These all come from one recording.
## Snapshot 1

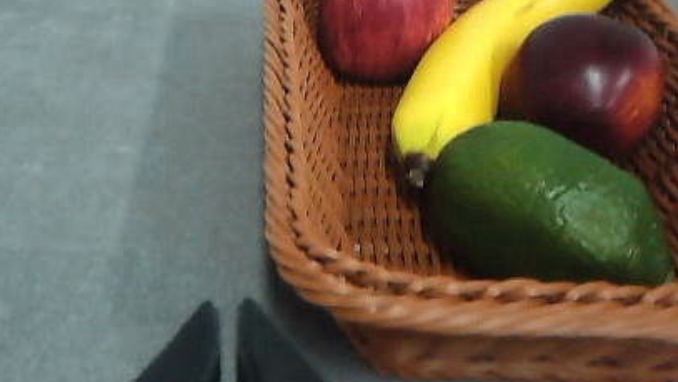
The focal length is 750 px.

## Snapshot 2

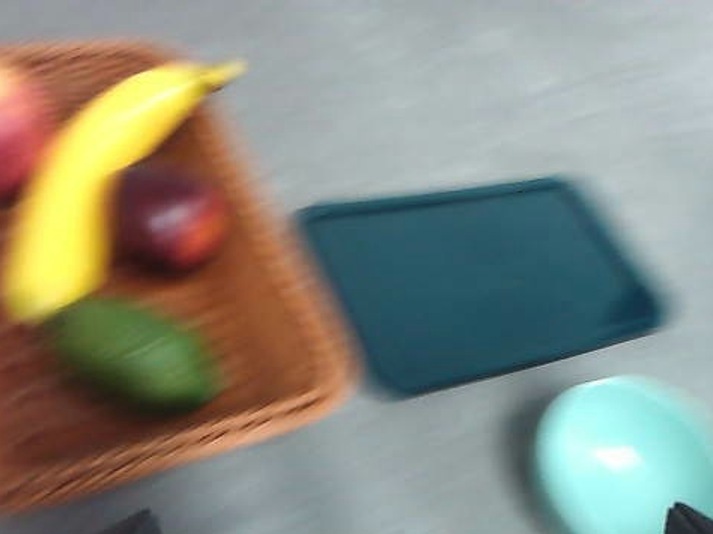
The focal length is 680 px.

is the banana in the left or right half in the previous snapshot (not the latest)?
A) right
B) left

A)

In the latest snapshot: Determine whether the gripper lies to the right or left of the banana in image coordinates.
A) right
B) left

A)

